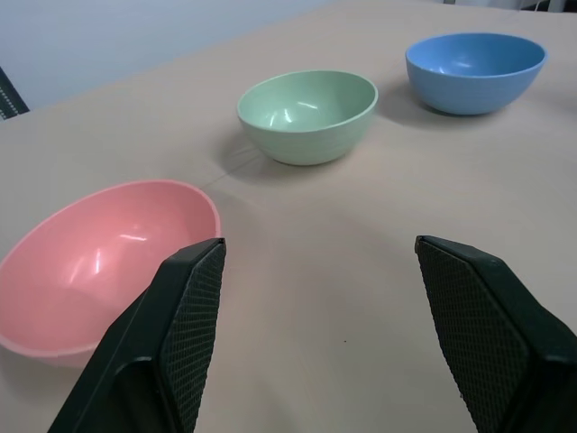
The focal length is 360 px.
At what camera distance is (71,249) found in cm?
25.1

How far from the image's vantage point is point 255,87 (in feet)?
1.195

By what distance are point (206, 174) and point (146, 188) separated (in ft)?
0.283

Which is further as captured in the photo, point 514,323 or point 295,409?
point 295,409

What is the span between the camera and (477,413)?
2.78 inches

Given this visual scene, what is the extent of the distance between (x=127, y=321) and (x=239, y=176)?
283mm

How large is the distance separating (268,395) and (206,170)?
9.21 inches

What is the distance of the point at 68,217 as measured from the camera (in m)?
0.254

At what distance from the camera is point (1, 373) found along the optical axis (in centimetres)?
21.1

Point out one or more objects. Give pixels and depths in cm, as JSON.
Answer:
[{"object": "pink bowl", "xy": [99, 262], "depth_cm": 25.8}]

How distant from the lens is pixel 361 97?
1.142 feet

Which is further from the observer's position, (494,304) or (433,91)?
(433,91)

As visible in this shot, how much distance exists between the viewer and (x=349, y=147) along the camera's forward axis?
321 millimetres

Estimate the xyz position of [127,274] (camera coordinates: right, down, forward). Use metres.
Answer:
(-0.116, 0.040, 0.254)

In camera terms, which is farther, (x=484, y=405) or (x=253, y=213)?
(x=253, y=213)

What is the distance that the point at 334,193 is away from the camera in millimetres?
300

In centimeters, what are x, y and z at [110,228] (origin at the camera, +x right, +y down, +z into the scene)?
(-13.6, 0.8, 27.0)

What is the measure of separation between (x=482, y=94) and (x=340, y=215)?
0.185 meters
